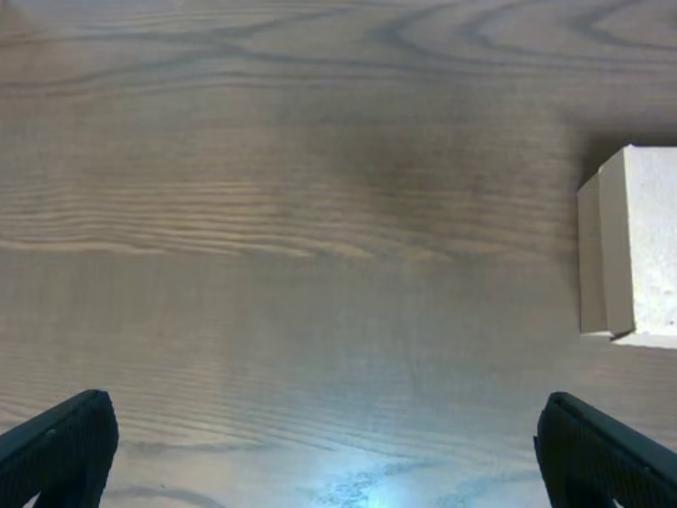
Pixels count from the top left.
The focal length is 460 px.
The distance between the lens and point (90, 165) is 52.6 cm.
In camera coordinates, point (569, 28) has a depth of 47.9 cm.
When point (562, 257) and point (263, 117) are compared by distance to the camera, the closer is point (562, 257).
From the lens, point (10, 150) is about 54.8 cm away.
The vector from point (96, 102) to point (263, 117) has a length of 21.7 cm.
